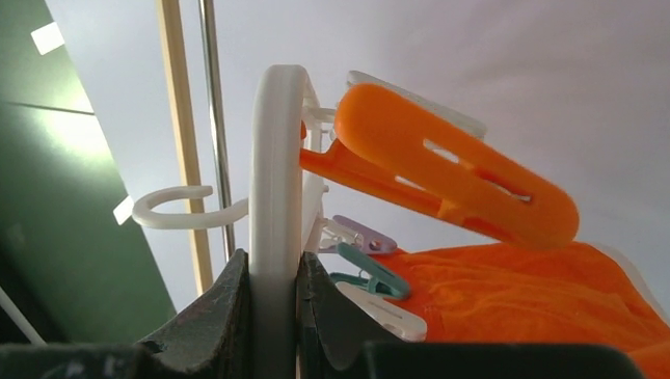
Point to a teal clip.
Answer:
[384, 273]

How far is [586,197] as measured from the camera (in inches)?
19.85

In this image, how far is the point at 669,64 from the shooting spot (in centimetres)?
40.0

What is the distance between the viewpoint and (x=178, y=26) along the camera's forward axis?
11.98 inches

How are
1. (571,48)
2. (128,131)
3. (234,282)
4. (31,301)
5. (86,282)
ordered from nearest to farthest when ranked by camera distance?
(234,282) → (571,48) → (128,131) → (86,282) → (31,301)

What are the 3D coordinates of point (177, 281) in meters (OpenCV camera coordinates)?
(-0.326, 0.191, 0.896)

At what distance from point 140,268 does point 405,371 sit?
4.456 ft

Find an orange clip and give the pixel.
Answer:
(445, 162)

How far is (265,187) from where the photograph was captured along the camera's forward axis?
4.63 inches

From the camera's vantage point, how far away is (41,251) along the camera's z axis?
54.30 inches

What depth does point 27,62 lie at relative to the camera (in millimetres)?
865

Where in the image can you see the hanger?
(274, 152)

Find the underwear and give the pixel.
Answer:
(569, 302)

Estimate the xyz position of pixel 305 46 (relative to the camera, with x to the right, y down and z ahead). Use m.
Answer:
(-0.033, -0.157, 0.495)

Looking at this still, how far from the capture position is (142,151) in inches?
26.69

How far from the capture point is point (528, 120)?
18.48 inches

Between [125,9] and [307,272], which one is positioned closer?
[307,272]

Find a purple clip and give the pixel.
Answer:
(368,235)

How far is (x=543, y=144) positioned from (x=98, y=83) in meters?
0.58

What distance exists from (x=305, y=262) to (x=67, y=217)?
4.295 ft

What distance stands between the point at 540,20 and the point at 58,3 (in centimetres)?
56.4

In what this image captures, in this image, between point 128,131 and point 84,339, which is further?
point 84,339
